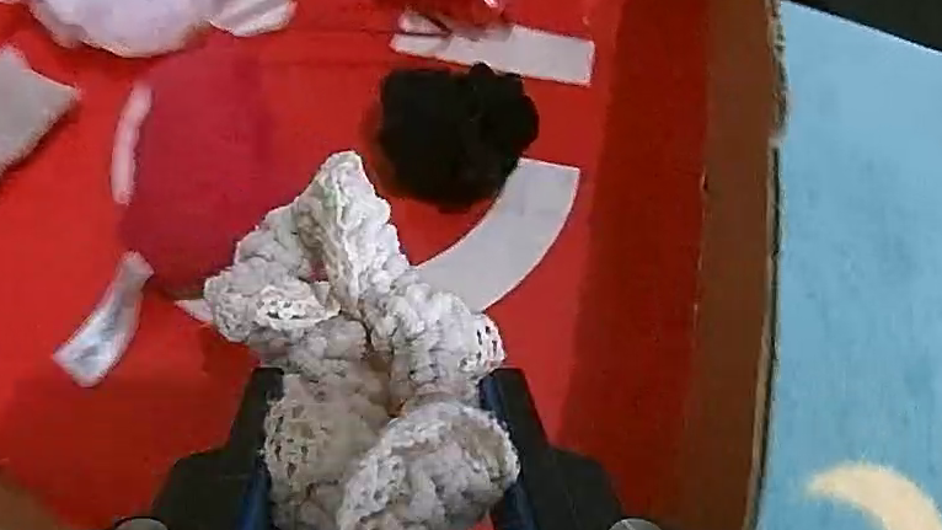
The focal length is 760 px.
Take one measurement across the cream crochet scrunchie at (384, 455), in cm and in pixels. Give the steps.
True span ≈ 3.7 cm
Edges: (269, 416), (500, 347)
Apparent span = √((500 − 269)² + (416 − 347)²) = 241 px
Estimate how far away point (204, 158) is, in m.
0.18
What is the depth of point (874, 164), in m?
0.22
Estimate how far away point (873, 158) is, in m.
0.22
